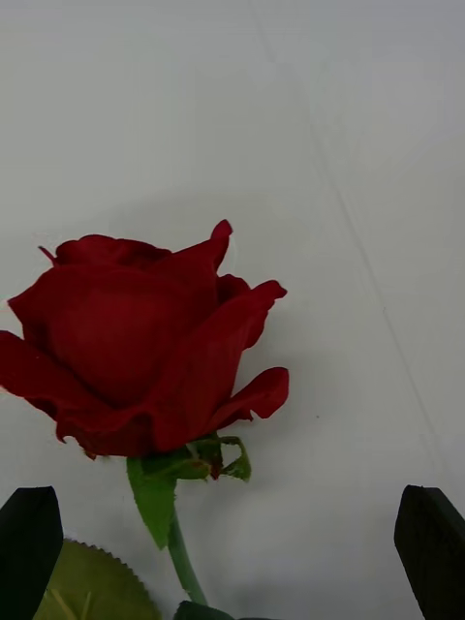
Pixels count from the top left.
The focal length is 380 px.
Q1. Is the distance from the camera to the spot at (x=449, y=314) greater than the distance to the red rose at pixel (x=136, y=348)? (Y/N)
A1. Y

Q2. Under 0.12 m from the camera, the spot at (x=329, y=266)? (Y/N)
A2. N

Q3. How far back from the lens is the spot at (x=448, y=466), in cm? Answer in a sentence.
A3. The depth of the spot at (x=448, y=466) is 15.8 cm.

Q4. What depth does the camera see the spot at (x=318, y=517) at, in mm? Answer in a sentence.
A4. The camera sees the spot at (x=318, y=517) at a depth of 149 mm.

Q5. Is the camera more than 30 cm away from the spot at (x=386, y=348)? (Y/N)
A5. N

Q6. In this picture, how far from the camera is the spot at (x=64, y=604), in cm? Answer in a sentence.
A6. The depth of the spot at (x=64, y=604) is 13.0 cm.

